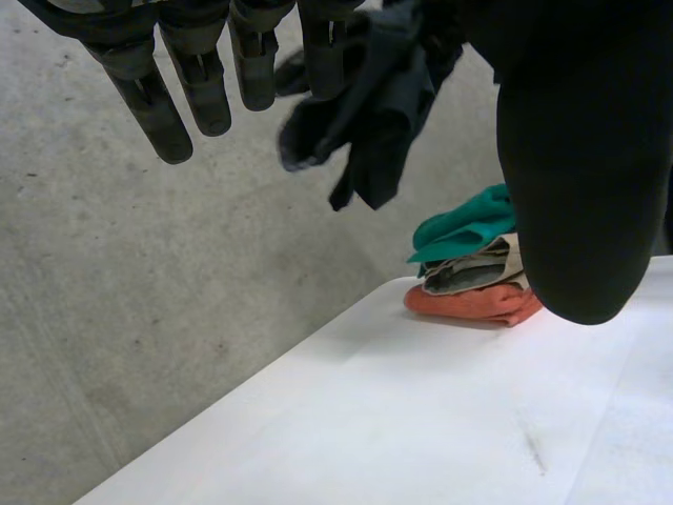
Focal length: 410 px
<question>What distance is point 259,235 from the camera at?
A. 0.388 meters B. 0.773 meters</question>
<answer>B</answer>
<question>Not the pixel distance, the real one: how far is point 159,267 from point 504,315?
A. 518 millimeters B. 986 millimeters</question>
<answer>A</answer>
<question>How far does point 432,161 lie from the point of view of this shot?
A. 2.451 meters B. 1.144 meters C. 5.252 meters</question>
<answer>B</answer>
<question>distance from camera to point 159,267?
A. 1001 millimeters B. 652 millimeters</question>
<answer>B</answer>
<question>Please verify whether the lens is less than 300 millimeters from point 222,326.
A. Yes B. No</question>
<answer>B</answer>
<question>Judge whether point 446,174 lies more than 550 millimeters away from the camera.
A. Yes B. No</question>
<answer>A</answer>
